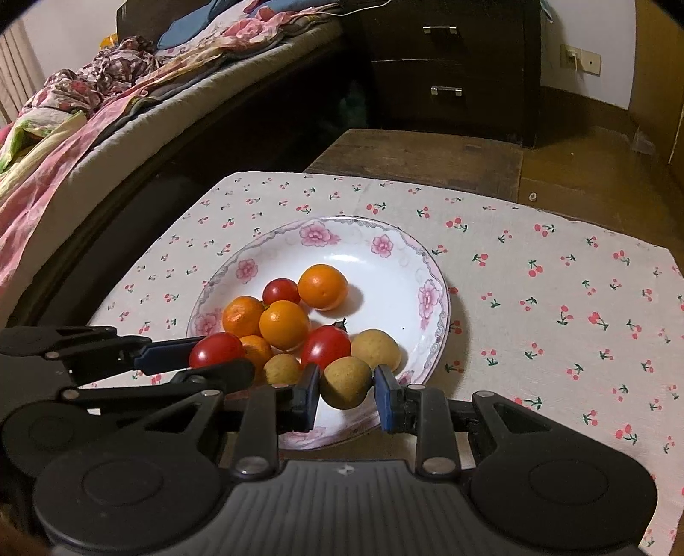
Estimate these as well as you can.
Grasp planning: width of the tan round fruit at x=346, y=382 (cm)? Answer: Close to 2.1 cm.
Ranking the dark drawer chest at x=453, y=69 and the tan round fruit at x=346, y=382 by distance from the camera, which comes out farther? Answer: The dark drawer chest, it's more distant.
